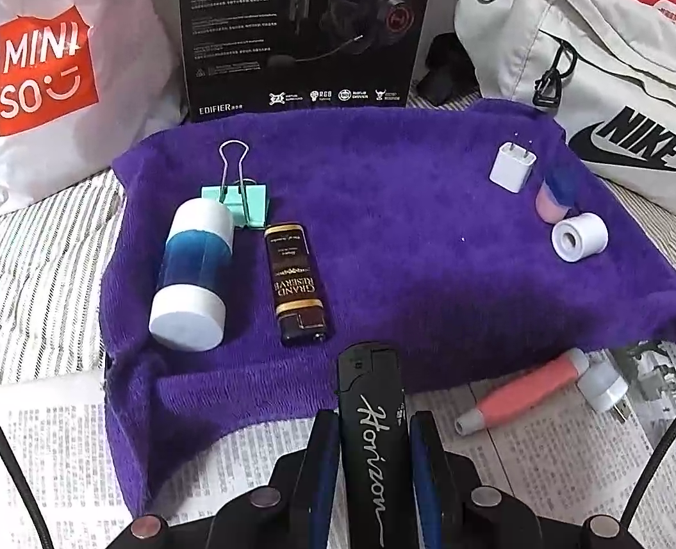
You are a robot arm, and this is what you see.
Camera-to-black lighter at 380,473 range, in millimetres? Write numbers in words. One hundred millimetres
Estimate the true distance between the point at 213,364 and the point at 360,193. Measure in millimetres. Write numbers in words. One hundred fifty millimetres
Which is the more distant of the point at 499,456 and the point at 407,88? The point at 407,88
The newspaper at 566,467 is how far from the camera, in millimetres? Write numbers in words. One hundred forty-nine millimetres
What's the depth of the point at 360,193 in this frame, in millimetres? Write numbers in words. Two hundred sixty-four millimetres
